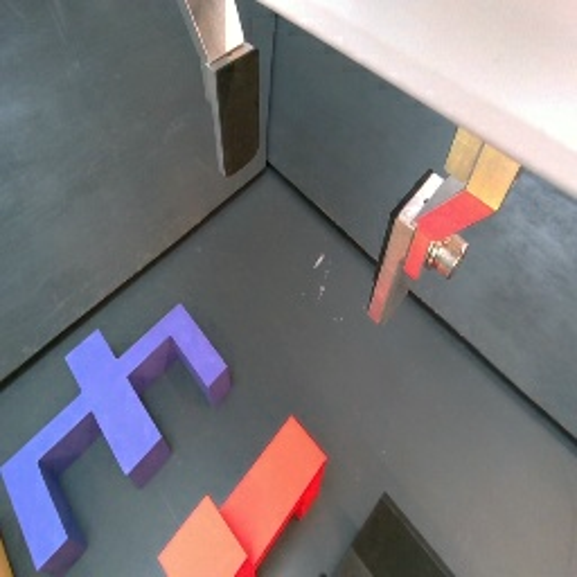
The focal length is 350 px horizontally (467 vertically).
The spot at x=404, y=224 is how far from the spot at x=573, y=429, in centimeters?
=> approximately 27.7 cm
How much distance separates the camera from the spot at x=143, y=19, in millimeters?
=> approximately 356 mm
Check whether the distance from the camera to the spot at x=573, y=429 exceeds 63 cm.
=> nope
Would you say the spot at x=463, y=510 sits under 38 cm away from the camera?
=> yep
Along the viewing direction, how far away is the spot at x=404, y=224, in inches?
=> approximately 4.5 in
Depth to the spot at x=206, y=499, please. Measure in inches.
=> approximately 6.9 in
